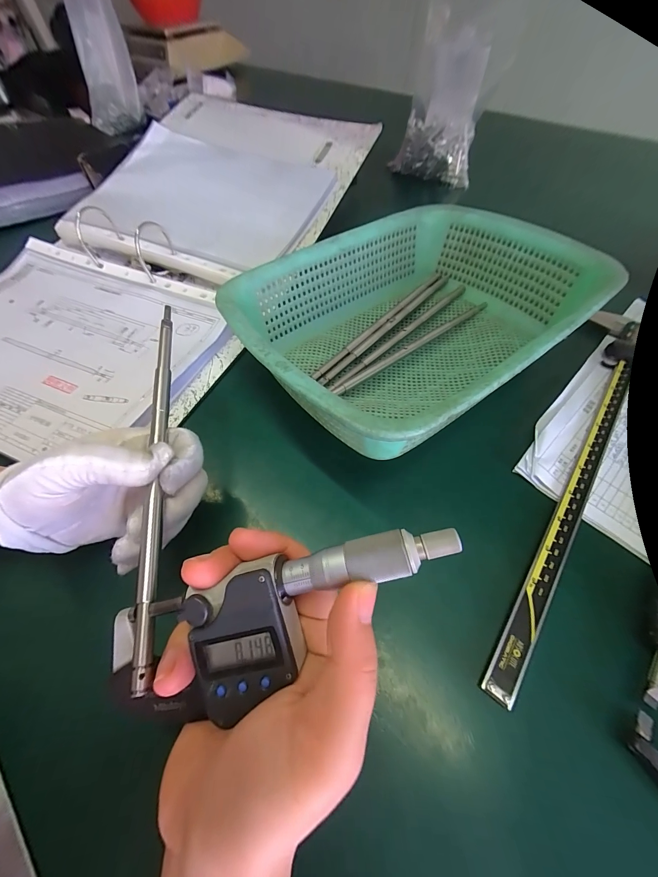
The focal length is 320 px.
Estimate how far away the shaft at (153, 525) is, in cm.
18.6
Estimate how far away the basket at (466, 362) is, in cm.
28.5
